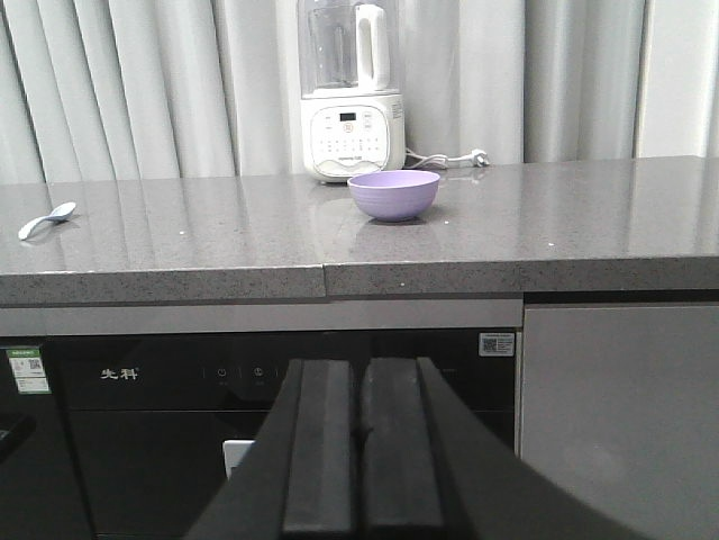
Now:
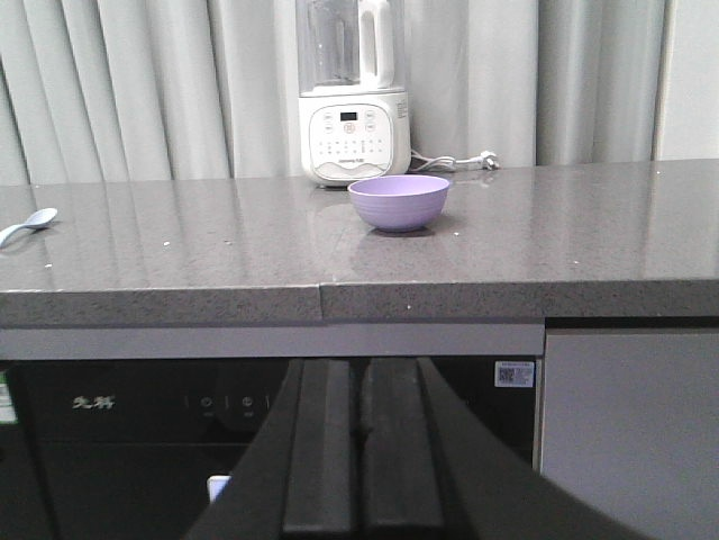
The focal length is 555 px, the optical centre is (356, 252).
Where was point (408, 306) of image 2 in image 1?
[401, 283]
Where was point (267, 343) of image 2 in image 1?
[276, 318]
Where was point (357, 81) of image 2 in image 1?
[355, 84]
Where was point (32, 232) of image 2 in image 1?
[54, 224]
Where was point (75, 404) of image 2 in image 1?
[103, 375]
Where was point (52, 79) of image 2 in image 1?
[67, 83]
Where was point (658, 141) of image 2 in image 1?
[638, 140]
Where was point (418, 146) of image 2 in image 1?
[413, 145]
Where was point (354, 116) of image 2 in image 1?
[352, 116]
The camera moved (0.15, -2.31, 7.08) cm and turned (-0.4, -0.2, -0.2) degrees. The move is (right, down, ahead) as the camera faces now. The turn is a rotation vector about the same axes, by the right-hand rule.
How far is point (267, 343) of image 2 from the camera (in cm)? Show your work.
Same point in image 1: (276, 318)
Lens distortion: small
With the camera's turn undone = (276, 318) rotated by (0.4, 0.2, 0.2) degrees = (278, 314)
Parallax in y = 314 - 343 = -29 px
Pixels from centre = 314 - 252 = 62 px
Depth = (focal length · move down - pixels from centre · move ahead) / parallax = (555 · (-2.31) - 62 · 7.08) / (-29) = (-1282.05 - 438.96) / (-29) = -1721.01 / (-29) = 59.3 cm
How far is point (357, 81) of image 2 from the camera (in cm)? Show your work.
Same point in image 1: (355, 84)
Lens distortion: small
With the camera's turn undone = (355, 84) rotated by (0.4, 0.2, 0.2) degrees = (358, 80)
Parallax in x = 358 - 357 = 1 px, too small to triangulate
Depth by eye ≈ 101.7 cm
